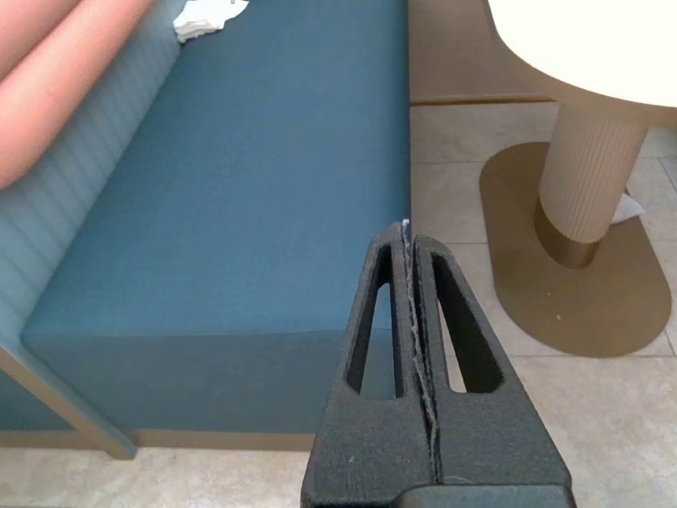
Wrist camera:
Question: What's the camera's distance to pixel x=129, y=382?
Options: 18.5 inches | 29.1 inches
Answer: 29.1 inches

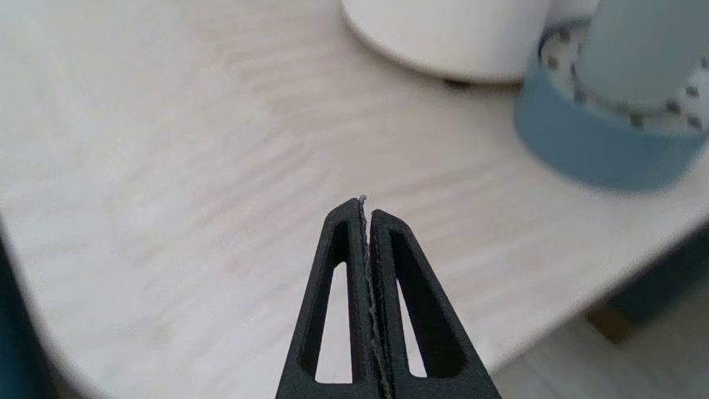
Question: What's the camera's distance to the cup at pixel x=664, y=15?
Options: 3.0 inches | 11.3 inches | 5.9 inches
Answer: 11.3 inches

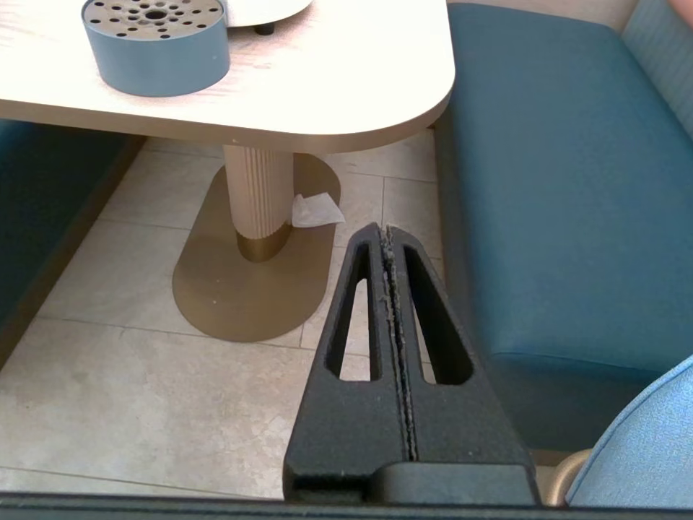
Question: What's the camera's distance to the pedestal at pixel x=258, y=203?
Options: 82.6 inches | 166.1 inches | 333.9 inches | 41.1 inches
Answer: 41.1 inches

